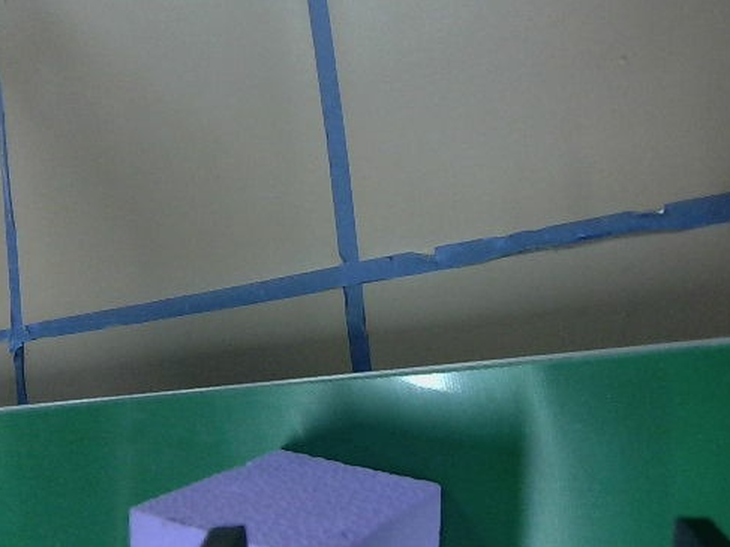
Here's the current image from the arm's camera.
**Question:** What depth does the camera see the spot at [391, 543] at in cm? Number only.
**Answer:** 18.8

**Question:** What's the camera depth reading for the spot at [312, 324] in cm? Number only.
**Answer:** 31.8

**Question:** What's the camera depth reading for the spot at [654, 245] in cm? Number only.
**Answer:** 24.0

**Question:** From this vantage point, how far off is the spot at [303, 342] in cm? Number only.
**Answer:** 32.1

**Question:** Check whether the distance from the camera to the spot at [300, 510] exceeds 10 cm.
**Answer:** Yes

**Question:** From where this photo was taken, how far away is the spot at [702, 224] in cm? Number only.
**Answer:** 23.1

